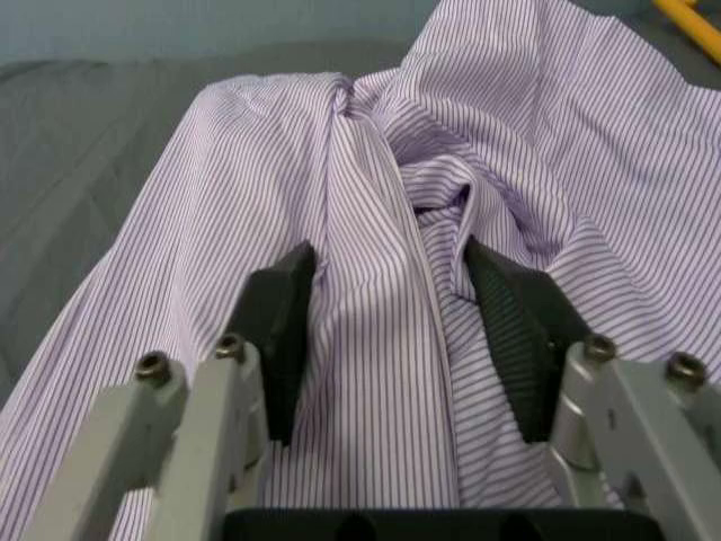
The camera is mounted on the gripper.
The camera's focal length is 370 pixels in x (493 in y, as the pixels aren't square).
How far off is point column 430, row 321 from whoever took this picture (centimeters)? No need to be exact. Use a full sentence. Seen from the camera, point column 430, row 321 lies at a depth of 14 centimeters.
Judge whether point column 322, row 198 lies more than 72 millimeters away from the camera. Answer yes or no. Yes
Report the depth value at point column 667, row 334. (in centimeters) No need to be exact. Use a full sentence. The camera is separated from point column 667, row 334 by 16 centimeters.
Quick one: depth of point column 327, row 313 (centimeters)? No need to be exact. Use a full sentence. Point column 327, row 313 sits 14 centimeters from the camera.
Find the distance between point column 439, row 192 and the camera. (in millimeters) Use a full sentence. Point column 439, row 192 appears at a camera distance of 173 millimeters.
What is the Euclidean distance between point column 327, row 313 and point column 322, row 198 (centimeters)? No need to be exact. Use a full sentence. The direct distance between point column 327, row 313 and point column 322, row 198 works out to 5 centimeters.
